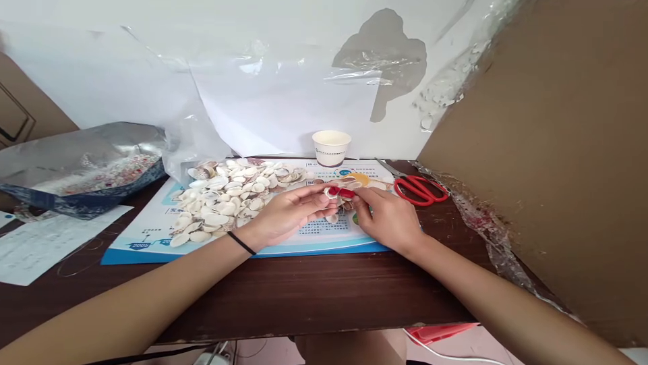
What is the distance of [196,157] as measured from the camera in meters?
0.365

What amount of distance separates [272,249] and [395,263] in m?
0.167

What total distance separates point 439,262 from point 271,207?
22.0 cm

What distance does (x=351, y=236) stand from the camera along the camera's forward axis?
0.306 meters

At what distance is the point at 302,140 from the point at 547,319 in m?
0.481

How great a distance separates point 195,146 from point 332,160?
0.774 feet

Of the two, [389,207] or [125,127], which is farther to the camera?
[125,127]

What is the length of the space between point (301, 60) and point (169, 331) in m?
0.474

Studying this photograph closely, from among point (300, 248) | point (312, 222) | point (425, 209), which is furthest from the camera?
point (425, 209)

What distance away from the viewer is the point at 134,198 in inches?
14.48

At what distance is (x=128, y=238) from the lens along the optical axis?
0.303 metres

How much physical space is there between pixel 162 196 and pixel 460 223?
19.48 inches

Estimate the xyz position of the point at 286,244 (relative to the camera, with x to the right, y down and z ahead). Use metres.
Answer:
(-0.050, 0.114, 0.292)

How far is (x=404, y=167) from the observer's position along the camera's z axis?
466 millimetres

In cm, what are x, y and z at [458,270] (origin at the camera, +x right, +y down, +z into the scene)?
(15.0, 13.1, 21.9)

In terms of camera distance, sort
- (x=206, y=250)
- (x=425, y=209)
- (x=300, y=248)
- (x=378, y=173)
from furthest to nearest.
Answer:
(x=378, y=173) → (x=425, y=209) → (x=300, y=248) → (x=206, y=250)

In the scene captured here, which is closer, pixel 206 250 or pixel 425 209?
pixel 206 250

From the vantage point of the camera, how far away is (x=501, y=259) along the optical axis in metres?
0.274

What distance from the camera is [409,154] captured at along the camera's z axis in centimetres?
48.6

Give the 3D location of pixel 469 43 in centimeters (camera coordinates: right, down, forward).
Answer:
(21.0, -26.4, 31.3)

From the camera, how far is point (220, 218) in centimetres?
31.9

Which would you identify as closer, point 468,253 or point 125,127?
point 468,253

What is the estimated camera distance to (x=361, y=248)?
0.935 feet
